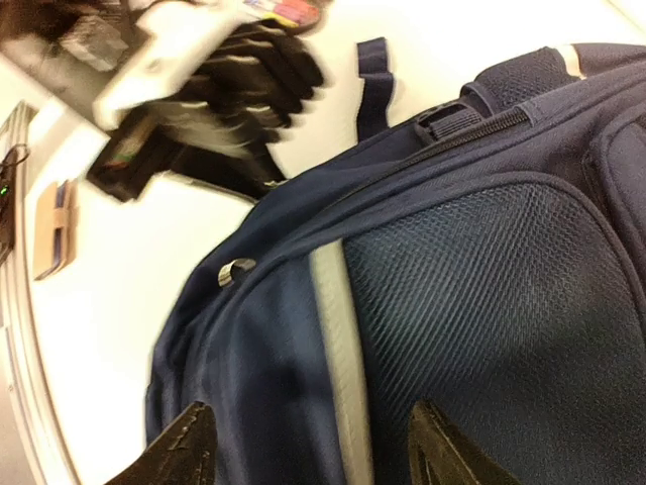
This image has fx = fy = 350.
Query: If we cropped this photo down to only its left half, would the part of the bag located at x=495, y=282 still be in it?
Result: no
Query: To slide the bag located at x=495, y=282 toward the centre of the photo, which side of it should you push on, left or right?
Result: right
